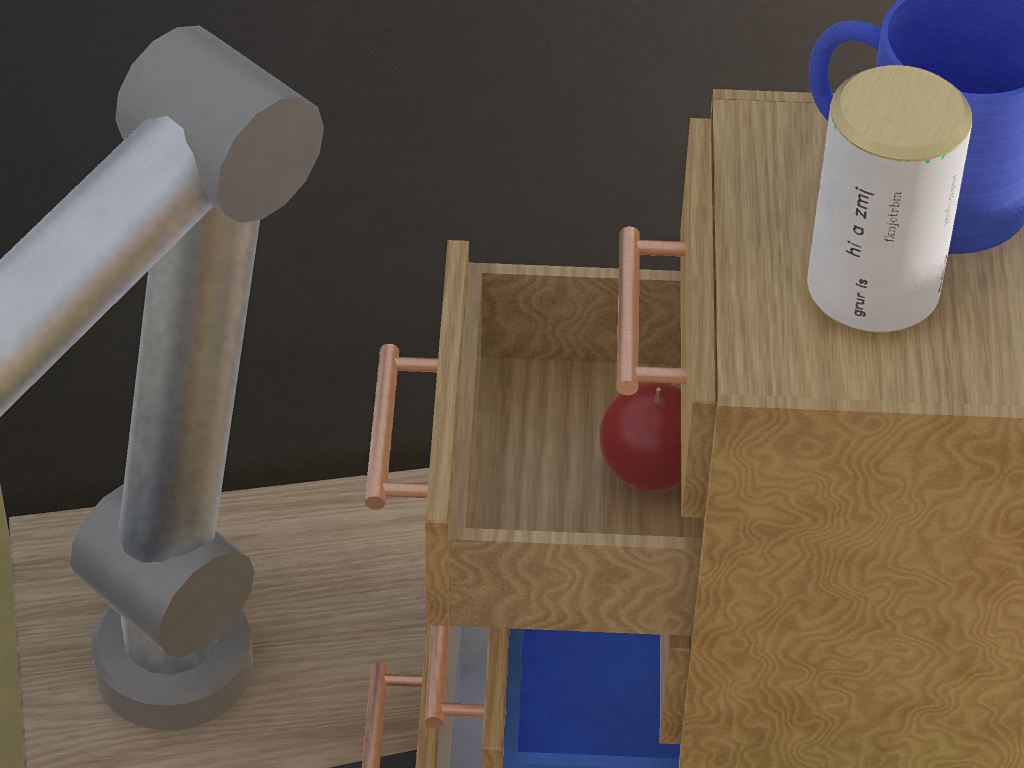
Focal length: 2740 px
approx. length of the can: 0.13 metres
the can width estimate: 0.06 metres
